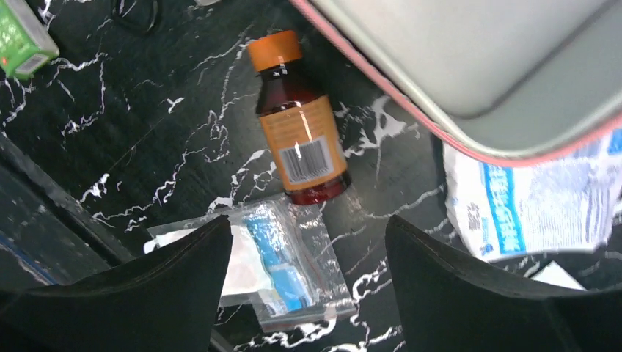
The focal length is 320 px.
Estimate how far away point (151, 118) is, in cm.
23.3
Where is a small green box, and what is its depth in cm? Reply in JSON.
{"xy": [28, 49], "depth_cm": 20.4}
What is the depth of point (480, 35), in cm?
18.4
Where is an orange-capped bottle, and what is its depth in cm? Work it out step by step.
Pixel: (294, 110)
Endpoints: (267, 37), (326, 199)
Span in pixels = √((326 − 267)² + (199 − 37)²) = 172 px
Actual span ≈ 9.7 cm
Distance from the camera = focal length × actual span / span in pixels = 320 × 9.7 / 172 = 18.0 cm
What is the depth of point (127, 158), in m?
0.247
